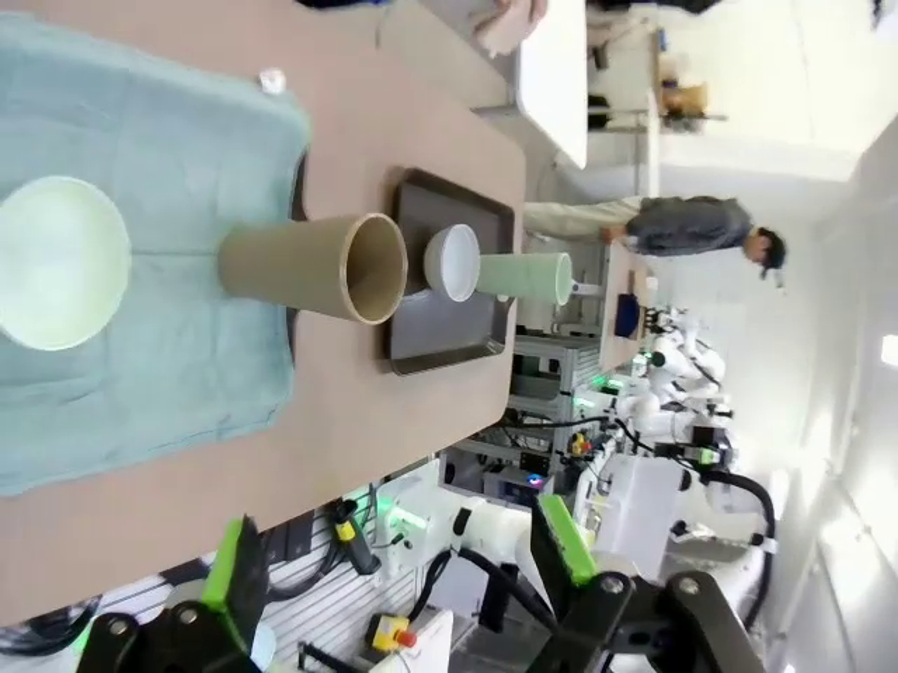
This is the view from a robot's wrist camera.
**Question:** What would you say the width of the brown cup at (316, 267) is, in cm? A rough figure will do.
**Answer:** Approx. 7 cm

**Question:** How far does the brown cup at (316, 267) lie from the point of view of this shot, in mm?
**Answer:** Approx. 368 mm

